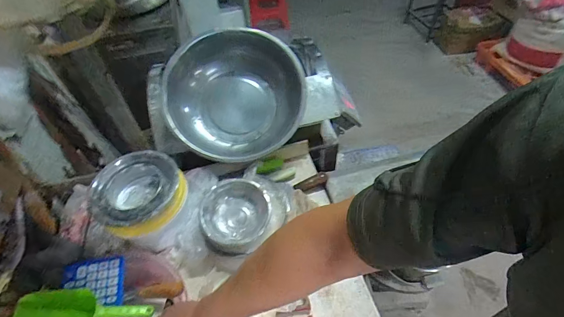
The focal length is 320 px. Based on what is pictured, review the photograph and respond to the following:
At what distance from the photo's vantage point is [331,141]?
3.682 feet

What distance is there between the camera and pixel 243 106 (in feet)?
3.138

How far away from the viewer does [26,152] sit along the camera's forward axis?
93.8cm

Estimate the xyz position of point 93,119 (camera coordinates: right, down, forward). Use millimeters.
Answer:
(-758, -155, 1276)

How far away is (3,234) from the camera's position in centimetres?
58.1

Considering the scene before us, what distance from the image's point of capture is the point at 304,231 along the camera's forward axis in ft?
1.287

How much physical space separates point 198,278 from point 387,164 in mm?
598

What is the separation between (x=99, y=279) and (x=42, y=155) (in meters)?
0.607

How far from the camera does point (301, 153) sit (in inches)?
37.63

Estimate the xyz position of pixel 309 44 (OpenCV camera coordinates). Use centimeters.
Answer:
(10.1, -41.2, 115.0)

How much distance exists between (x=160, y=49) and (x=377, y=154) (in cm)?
124.5

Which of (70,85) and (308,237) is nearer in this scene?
(308,237)

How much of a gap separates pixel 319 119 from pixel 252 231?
431 mm

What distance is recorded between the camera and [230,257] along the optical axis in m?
0.718

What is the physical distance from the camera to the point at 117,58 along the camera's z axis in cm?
122.3

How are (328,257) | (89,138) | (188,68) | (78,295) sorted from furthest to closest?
(89,138) > (188,68) > (78,295) > (328,257)

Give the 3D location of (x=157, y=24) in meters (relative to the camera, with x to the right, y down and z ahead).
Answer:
(-0.462, -0.498, 1.181)

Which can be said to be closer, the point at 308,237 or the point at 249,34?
the point at 308,237

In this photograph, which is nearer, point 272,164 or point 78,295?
point 78,295

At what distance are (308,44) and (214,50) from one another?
15.03 inches

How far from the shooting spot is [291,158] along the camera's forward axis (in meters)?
0.953

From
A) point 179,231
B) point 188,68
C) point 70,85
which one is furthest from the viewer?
point 70,85

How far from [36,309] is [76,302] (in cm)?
5.7
